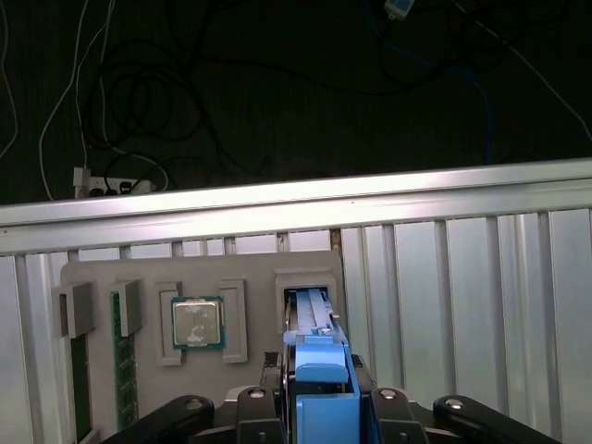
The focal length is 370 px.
object width the processor: 37 millimetres
closer to viewer the disk vs the grey holder tray: the disk
